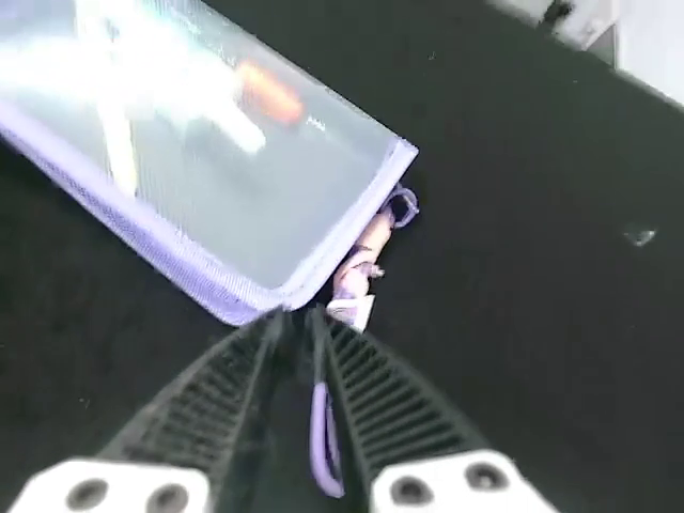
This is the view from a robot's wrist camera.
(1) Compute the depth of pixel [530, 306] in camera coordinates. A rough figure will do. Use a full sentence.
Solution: In camera coordinates, pixel [530, 306] has a depth of 26 centimeters.
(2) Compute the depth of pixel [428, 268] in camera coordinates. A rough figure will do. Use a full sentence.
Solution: In camera coordinates, pixel [428, 268] has a depth of 26 centimeters.
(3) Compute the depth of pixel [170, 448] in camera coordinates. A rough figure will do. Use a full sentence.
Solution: In camera coordinates, pixel [170, 448] has a depth of 8 centimeters.
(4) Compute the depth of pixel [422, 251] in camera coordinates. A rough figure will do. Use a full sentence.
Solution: In camera coordinates, pixel [422, 251] has a depth of 26 centimeters.
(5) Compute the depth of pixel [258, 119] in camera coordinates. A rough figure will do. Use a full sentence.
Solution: In camera coordinates, pixel [258, 119] has a depth of 28 centimeters.
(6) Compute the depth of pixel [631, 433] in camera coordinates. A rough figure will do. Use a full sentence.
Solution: In camera coordinates, pixel [631, 433] has a depth of 24 centimeters.
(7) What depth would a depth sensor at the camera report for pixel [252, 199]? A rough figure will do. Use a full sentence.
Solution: The estimated depth of pixel [252, 199] from the camera is 25 centimeters.
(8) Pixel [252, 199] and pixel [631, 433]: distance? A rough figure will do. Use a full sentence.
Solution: Pixel [252, 199] and pixel [631, 433] are 22 centimeters apart.
